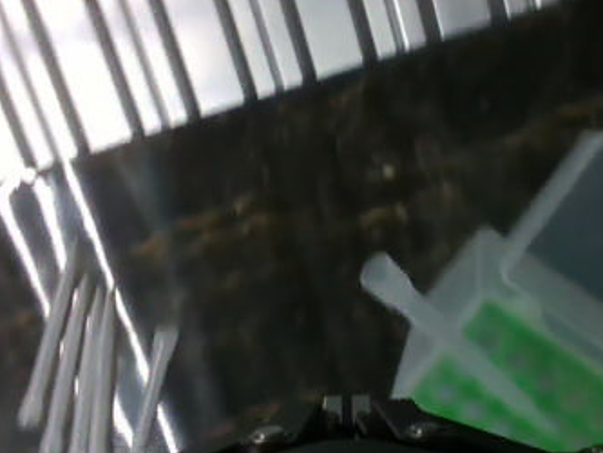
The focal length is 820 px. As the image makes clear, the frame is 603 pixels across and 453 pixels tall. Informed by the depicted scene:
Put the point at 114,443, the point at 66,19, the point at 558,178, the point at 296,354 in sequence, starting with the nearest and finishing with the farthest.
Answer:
the point at 558,178 → the point at 66,19 → the point at 296,354 → the point at 114,443

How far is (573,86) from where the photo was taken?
46.4 centimetres

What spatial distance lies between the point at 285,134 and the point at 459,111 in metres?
0.11

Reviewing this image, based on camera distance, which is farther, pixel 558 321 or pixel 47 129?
pixel 47 129

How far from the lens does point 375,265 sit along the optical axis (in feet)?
1.73

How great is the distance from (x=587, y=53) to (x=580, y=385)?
20.2 centimetres

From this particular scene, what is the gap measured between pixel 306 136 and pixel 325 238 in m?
0.07

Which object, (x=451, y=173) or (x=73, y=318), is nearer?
(x=451, y=173)

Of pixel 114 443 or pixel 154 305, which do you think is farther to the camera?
pixel 114 443

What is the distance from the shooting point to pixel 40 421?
617 millimetres

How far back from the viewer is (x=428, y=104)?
1.593 ft

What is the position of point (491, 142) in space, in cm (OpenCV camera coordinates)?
(11.5, -5.1, 48.5)

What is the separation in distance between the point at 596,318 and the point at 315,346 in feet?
0.64

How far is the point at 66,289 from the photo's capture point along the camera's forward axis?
1.893 ft

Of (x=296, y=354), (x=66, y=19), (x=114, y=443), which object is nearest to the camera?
(x=66, y=19)

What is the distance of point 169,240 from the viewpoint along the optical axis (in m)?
0.55

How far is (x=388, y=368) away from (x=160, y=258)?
16.9cm

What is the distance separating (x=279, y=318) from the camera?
55.3 cm

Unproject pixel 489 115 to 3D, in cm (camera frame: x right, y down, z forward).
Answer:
(11.3, -6.7, 48.0)

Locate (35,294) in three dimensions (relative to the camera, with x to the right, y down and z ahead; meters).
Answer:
(-0.183, 0.046, 0.584)

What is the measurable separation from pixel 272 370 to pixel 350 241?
0.11 m

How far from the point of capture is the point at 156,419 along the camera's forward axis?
0.60 metres

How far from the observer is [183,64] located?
51.0 centimetres
